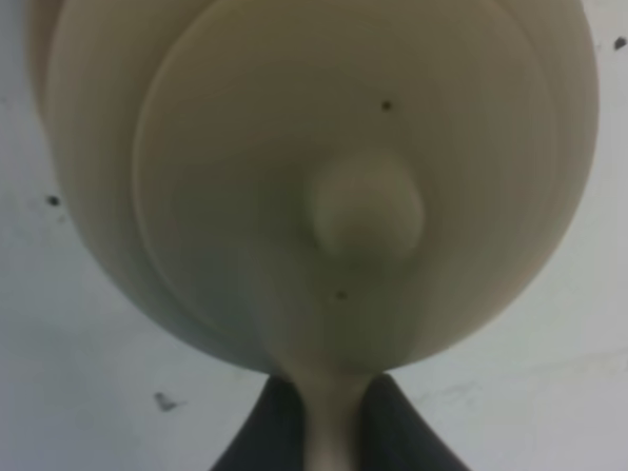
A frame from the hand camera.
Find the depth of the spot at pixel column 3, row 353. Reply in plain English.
The spot at pixel column 3, row 353 lies at roughly 6.5 inches from the camera.

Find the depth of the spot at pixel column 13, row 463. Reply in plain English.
The spot at pixel column 13, row 463 lies at roughly 7.2 inches from the camera.

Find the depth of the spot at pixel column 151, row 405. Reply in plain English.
The spot at pixel column 151, row 405 lies at roughly 7.1 inches from the camera.

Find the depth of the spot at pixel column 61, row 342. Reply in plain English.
The spot at pixel column 61, row 342 lies at roughly 6.5 inches from the camera.

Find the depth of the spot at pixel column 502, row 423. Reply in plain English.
The spot at pixel column 502, row 423 lies at roughly 7.9 inches from the camera.

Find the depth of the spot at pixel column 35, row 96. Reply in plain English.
The spot at pixel column 35, row 96 lies at roughly 5.2 inches from the camera.

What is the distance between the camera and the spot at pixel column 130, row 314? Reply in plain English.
The estimated depth of the spot at pixel column 130, row 314 from the camera is 6.4 inches.

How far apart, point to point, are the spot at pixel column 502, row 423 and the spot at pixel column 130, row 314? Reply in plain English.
The Euclidean distance from the spot at pixel column 502, row 423 to the spot at pixel column 130, row 314 measures 4.7 inches.

